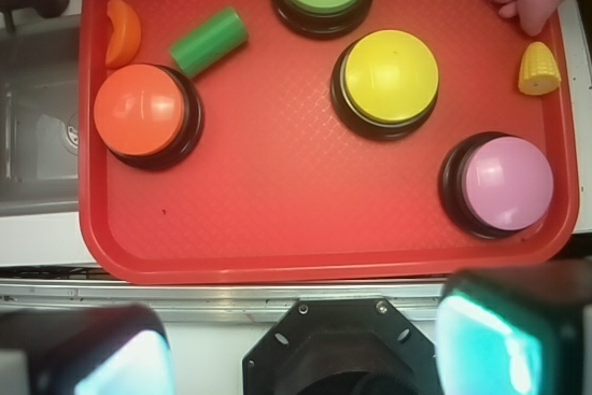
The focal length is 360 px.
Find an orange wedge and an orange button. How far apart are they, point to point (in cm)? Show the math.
Orange wedge: at (122, 32), depth ≈ 31.8 cm
Orange button: at (145, 112), depth ≈ 29.2 cm
Gap in the image plane ≈ 9.1 cm
Depth gap = 31.8 − 29.2 = 2.6 cm
Straight-line distance = √(gap in the image plane² + depth gap²) = √(9.1² + 2.6²) = 9.5 cm
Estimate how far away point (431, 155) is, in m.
0.331
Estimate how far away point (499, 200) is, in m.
0.296
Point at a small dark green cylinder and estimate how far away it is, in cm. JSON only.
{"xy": [209, 41], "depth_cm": 31.0}
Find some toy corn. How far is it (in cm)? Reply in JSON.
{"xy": [539, 68], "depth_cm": 30.9}
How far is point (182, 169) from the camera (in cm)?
32.8
